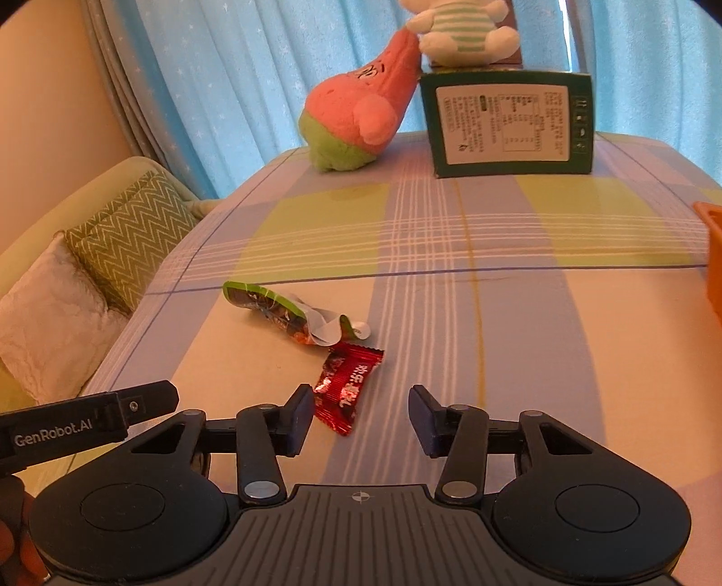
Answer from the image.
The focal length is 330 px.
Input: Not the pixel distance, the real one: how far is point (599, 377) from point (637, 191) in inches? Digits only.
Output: 11.2
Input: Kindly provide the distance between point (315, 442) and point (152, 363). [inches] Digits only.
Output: 7.1
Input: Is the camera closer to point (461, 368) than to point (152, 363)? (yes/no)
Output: Yes
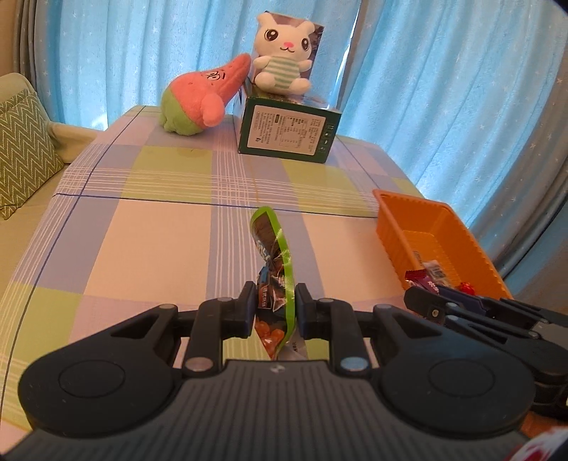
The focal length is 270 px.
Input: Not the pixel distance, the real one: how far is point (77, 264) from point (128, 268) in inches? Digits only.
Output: 2.9
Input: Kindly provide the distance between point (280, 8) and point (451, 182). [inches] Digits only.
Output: 35.7
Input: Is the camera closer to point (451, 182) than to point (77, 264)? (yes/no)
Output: No
